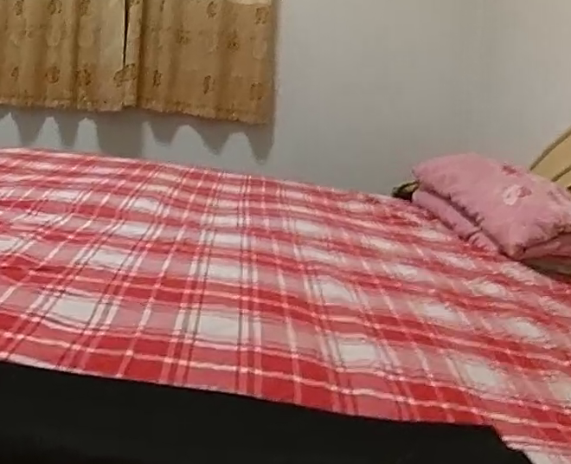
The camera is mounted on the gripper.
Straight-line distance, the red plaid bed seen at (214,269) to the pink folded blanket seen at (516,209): 841 mm.
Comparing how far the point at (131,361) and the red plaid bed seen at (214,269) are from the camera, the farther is the red plaid bed seen at (214,269).
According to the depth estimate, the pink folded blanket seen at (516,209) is 1217 mm from the camera.
